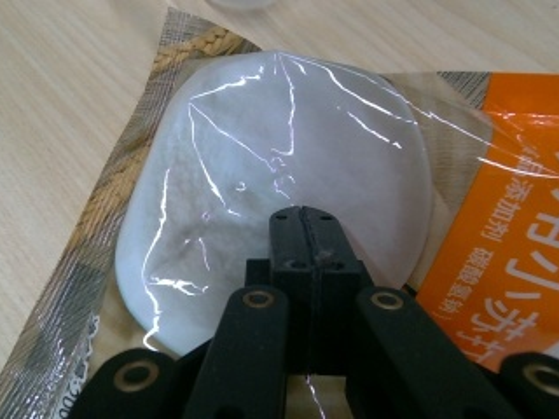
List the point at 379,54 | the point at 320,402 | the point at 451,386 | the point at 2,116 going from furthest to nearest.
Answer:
1. the point at 379,54
2. the point at 2,116
3. the point at 320,402
4. the point at 451,386

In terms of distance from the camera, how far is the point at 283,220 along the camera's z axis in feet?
0.319

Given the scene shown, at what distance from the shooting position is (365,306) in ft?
0.227

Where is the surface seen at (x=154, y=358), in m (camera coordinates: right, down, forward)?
(-0.019, 0.023, 0.058)

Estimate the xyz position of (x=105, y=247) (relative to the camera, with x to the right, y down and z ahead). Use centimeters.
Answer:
(-5.0, 1.1, 10.7)

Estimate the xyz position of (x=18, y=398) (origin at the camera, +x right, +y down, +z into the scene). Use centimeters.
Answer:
(-7.8, 5.6, 10.8)

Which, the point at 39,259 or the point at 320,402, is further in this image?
the point at 39,259

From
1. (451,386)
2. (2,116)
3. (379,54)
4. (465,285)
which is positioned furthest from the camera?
(379,54)

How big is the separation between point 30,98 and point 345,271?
131 mm

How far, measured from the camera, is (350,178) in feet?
0.384

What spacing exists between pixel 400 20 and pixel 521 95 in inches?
2.31

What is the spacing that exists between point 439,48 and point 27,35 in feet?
0.538

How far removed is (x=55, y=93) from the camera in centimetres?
13.6

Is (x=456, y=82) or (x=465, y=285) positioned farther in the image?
(x=456, y=82)

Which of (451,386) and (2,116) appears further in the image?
(2,116)

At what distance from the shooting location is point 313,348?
3.05 inches

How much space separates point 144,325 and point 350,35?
0.134m

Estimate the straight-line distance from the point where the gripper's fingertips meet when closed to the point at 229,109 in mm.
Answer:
44

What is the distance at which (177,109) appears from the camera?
120 millimetres

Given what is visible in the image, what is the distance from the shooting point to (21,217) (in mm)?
123

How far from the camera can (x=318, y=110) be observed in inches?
4.79

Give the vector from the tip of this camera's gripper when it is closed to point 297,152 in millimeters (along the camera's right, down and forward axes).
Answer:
(2, -24, 5)

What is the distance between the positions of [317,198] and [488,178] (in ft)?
0.176

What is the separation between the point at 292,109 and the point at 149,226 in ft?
0.186

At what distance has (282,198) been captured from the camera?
11.4 centimetres

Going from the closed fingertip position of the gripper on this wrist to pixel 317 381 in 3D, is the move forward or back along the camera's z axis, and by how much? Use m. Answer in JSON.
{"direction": "back", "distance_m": 0.028}

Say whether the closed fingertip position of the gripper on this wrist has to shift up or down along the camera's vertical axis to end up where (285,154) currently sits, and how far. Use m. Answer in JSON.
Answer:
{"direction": "up", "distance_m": 0.024}
